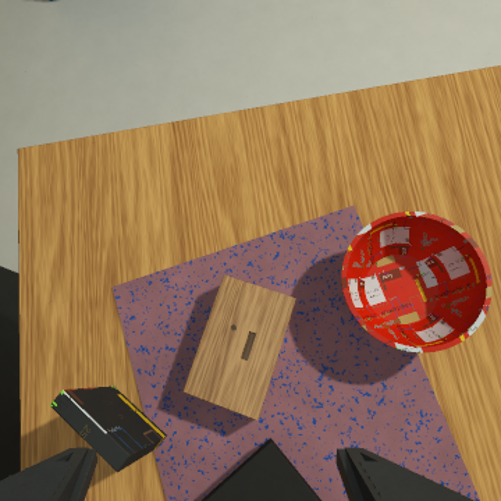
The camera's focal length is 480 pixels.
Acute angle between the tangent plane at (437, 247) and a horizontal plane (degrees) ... 59
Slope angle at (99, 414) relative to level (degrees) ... 90
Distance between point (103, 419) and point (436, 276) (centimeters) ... 31.1
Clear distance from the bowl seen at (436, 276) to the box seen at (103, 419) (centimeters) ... 19.2
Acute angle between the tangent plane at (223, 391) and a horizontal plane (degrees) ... 0
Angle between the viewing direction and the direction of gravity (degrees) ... 15
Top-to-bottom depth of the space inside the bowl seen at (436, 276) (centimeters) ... 4.5
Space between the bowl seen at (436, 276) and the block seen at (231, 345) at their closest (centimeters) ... 4.1
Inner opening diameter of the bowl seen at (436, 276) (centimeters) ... 11.0
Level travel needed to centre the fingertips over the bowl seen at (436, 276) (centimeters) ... 16.4
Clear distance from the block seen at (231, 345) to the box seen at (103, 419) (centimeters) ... 4.2
